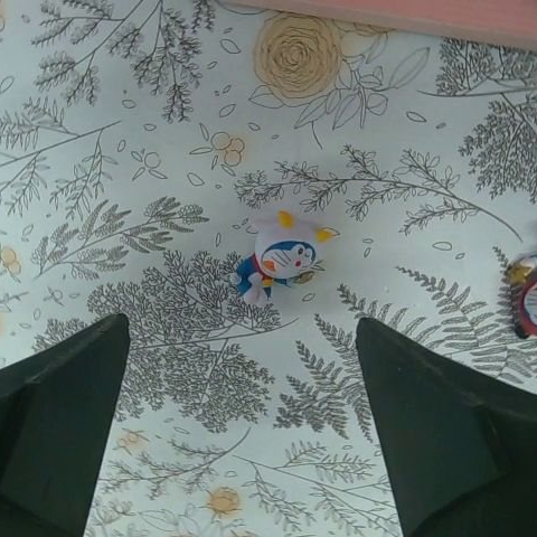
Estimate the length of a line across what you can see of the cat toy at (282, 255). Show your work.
Real size ≈ 4.5 cm
Endpoints: (260, 307), (298, 220)
Apparent size = √((298 - 260)² + (307 - 220)²) = 95 px
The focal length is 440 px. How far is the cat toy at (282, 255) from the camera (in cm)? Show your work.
Distance = focal length · real size / apparent size = 440 · 4.5 / 95 = 20.8 cm
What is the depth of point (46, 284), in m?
0.25
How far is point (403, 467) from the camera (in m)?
0.10
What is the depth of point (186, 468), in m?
0.26
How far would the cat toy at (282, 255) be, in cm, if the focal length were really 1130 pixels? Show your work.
Distance = focal length · real size / apparent size = 1130 · 4.5 / 95 = 53.5 cm
